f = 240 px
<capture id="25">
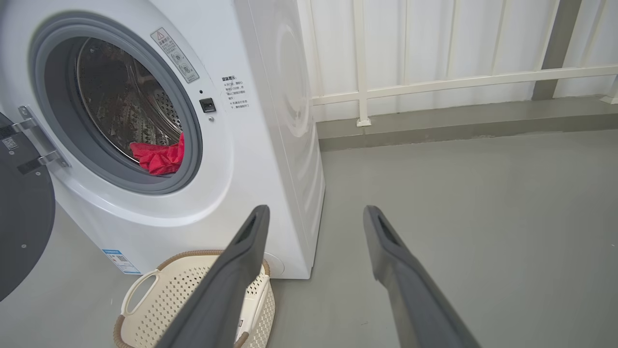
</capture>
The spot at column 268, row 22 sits 39.8cm from the camera.
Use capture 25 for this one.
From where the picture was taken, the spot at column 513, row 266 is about 55.4cm away.
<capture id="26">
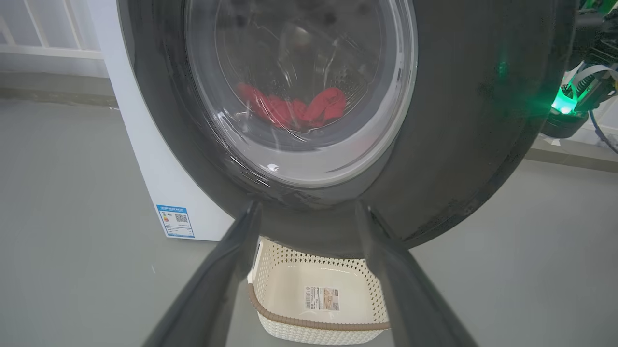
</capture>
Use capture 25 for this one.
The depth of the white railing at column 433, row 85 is 115.7cm.
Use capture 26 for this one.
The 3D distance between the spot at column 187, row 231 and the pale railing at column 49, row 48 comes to 102.3cm.
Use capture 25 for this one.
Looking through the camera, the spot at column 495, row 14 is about 96.6cm away.
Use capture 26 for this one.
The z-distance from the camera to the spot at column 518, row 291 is 67.3cm.
